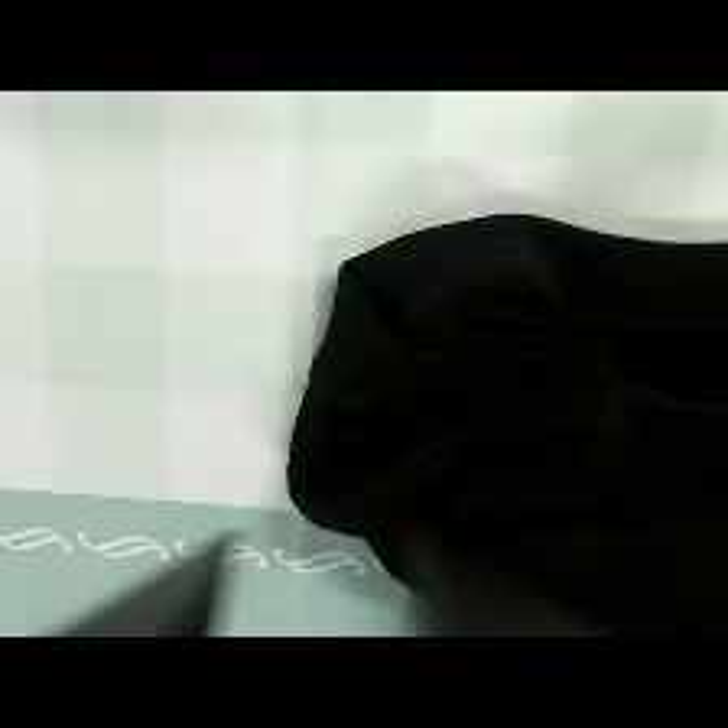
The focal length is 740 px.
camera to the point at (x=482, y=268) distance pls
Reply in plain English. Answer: From the lens, the point at (x=482, y=268) is about 232 millimetres away.
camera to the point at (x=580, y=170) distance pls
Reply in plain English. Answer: From the lens, the point at (x=580, y=170) is about 229 millimetres away.
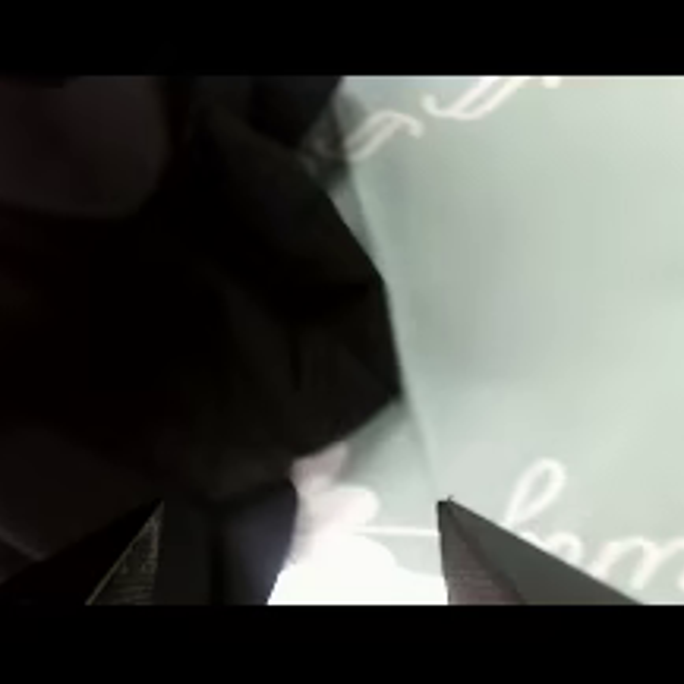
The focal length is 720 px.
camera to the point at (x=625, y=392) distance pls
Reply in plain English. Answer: From the lens, the point at (x=625, y=392) is about 183 millimetres away.
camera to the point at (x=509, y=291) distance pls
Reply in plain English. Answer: From the lens, the point at (x=509, y=291) is about 191 millimetres away.
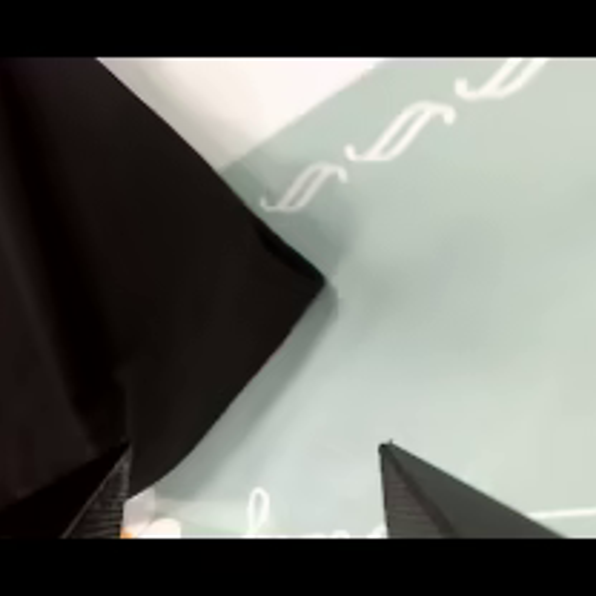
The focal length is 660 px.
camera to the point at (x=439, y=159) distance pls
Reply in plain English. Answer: From the lens, the point at (x=439, y=159) is about 182 millimetres away.
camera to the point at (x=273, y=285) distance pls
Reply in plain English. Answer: From the lens, the point at (x=273, y=285) is about 224 millimetres away.
